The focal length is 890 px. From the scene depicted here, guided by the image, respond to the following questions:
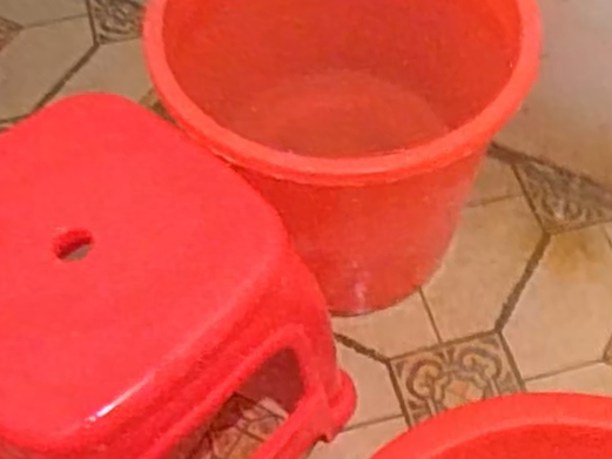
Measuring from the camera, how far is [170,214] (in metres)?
0.65

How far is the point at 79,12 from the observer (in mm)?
1147

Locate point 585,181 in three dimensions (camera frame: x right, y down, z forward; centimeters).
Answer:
(30.5, -5.2, 96.6)

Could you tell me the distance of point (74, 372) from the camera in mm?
570

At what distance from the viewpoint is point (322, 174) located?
65.3 centimetres

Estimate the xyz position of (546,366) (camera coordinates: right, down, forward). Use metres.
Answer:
(0.236, 0.135, 0.855)

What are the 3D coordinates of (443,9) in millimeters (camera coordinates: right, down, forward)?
(121, -192, 790)

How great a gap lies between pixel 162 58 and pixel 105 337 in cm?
24.8

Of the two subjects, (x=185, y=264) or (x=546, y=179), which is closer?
(x=185, y=264)

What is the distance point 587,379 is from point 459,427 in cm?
21.4

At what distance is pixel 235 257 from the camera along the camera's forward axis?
2.056 feet

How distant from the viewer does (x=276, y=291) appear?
628 millimetres

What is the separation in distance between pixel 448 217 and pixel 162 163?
0.862 ft

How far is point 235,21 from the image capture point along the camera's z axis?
0.76 m

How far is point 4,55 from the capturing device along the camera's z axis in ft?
3.50

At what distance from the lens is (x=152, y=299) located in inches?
24.11

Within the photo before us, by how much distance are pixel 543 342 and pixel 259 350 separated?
35.9 cm

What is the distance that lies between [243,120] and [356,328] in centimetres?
24.0

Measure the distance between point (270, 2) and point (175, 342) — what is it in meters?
0.32
